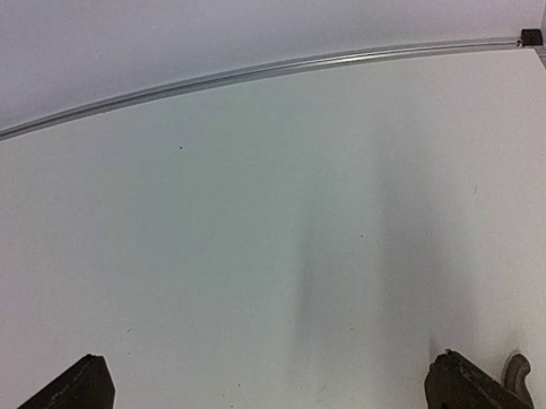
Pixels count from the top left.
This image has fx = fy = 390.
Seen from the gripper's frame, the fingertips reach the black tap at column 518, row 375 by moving 7.5 inches to the right, 5.8 inches down and 3.2 inches forward.
